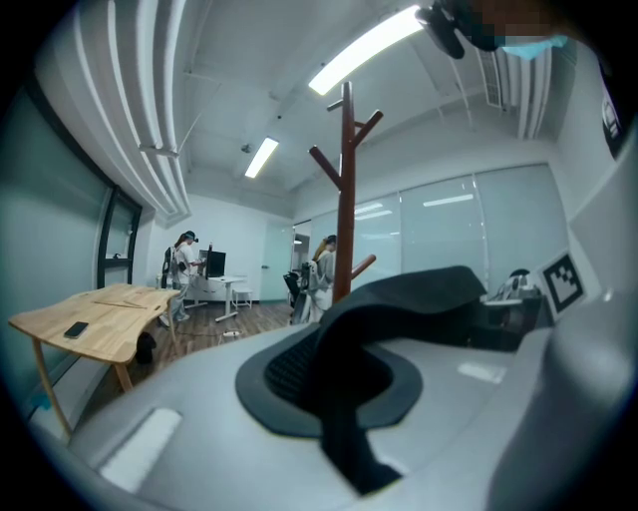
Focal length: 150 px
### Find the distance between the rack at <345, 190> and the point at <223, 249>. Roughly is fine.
That's roughly 4.0 m.

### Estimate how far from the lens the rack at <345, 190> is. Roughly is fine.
About 0.3 m from the camera.

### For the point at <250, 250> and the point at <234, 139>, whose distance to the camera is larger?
The point at <250, 250> sits farther back.

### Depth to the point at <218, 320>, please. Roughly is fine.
Roughly 2.4 m.

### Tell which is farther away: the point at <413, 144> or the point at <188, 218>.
The point at <188, 218> is the farther one.

